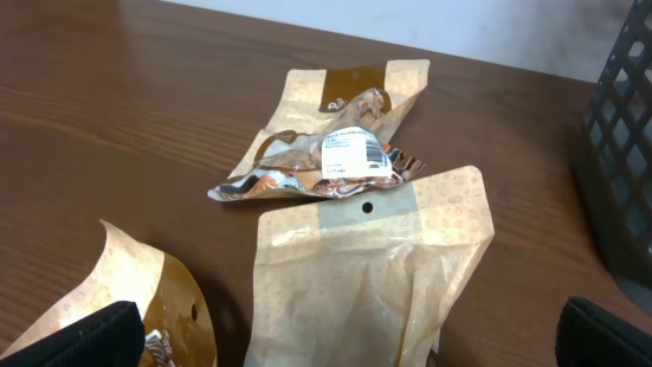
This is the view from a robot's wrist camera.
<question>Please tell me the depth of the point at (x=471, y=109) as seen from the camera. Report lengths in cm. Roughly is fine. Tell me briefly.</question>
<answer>In camera coordinates, the point at (x=471, y=109) has a depth of 44cm.</answer>
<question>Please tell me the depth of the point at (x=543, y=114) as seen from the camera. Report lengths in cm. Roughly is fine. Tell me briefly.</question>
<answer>In camera coordinates, the point at (x=543, y=114) has a depth of 44cm.</answer>
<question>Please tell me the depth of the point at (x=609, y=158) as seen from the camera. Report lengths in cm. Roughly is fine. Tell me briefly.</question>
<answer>In camera coordinates, the point at (x=609, y=158) has a depth of 29cm.</answer>
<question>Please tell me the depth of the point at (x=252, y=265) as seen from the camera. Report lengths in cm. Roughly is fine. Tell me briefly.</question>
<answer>In camera coordinates, the point at (x=252, y=265) has a depth of 26cm.</answer>
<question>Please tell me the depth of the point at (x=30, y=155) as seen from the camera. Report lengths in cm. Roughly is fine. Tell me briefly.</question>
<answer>In camera coordinates, the point at (x=30, y=155) has a depth of 32cm.</answer>
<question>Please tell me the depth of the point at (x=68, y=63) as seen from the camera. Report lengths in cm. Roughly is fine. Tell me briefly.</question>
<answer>In camera coordinates, the point at (x=68, y=63) has a depth of 45cm.</answer>
